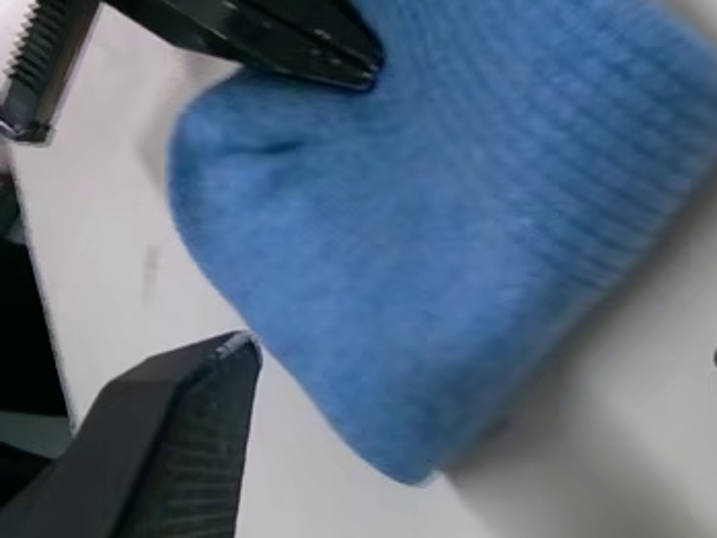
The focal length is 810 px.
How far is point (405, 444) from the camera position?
0.133 metres

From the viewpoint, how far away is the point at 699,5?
0.403 ft

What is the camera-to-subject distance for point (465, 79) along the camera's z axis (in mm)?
140

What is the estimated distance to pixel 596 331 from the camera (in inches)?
4.81

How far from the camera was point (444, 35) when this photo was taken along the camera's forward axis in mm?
146

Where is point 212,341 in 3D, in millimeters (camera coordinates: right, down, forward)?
(-17, 9, 99)

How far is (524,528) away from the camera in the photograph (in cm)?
12.5

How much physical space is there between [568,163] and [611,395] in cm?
3.6

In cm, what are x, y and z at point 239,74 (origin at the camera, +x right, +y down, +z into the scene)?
(-2.7, -4.4, 18.5)

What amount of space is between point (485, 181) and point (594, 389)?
3.8cm

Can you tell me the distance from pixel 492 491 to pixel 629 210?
5.1cm

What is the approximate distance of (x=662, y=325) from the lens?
0.115 meters

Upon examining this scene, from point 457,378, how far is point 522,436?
14 mm

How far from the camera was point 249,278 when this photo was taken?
17.0 centimetres

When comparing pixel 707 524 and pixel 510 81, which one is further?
pixel 510 81

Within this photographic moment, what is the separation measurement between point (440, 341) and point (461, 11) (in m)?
0.058

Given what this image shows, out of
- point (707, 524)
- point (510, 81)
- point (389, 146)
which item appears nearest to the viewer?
point (707, 524)

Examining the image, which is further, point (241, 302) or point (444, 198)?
point (241, 302)

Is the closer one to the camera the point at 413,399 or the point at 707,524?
the point at 707,524

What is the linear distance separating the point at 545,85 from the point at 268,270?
0.071 meters

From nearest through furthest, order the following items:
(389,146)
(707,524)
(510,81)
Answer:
(707,524), (510,81), (389,146)

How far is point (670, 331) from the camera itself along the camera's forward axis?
0.114 meters

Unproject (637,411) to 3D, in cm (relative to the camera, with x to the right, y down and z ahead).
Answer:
(4.1, 2.1, 11.6)
